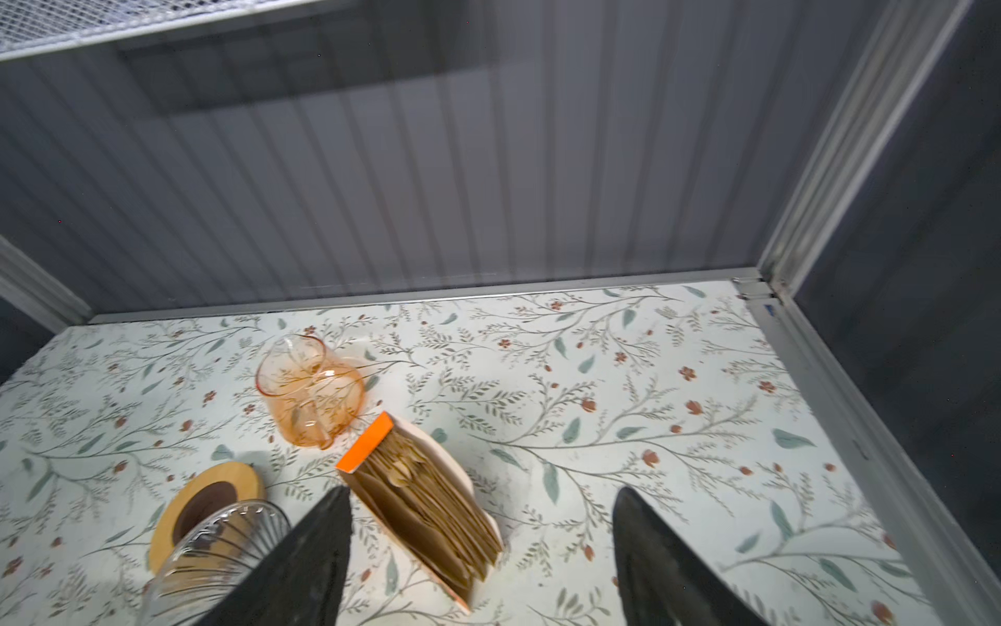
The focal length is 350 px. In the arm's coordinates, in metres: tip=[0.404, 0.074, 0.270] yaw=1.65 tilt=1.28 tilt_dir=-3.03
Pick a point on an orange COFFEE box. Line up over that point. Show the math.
Orange COFFEE box: at (428, 504)
Spot straight below the gripper: below the image
Gap right in the image: about -0.063 m
Gap up in the image: about 0.063 m
Image right, in the arm's axes = (cos(yaw), sin(yaw)) = (cos(1.65), sin(1.65)) = (-0.079, 0.997)
Image up, in the arm's axes = (-sin(yaw), cos(yaw)) = (-0.997, -0.079)
Move = gap right * image right + gap up * image up = -0.063 * (-0.079, 0.997) + 0.063 * (-0.997, -0.079) = (-0.058, -0.068) m
Target = tip + move = (0.404, 0.074) + (-0.058, -0.068) = (0.346, 0.006) m
Distance to move = sqrt((-0.058)^2 + (-0.068)^2) = 0.089 m
Lined up already (within 0.02 m)? 0.089 >= 0.02, so no
